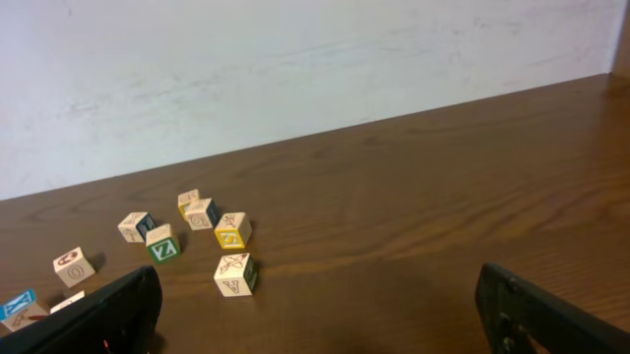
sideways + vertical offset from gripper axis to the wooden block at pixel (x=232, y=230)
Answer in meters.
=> 0.093 meters to the left / 0.139 meters down
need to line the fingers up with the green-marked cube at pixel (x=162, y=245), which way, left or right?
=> Left
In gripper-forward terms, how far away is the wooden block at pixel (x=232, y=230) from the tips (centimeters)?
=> 23.5 centimeters
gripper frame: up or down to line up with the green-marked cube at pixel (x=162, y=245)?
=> Down
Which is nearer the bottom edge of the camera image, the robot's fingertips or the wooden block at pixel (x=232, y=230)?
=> The robot's fingertips
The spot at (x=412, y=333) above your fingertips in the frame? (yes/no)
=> No
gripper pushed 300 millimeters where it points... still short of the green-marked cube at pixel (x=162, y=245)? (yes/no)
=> No
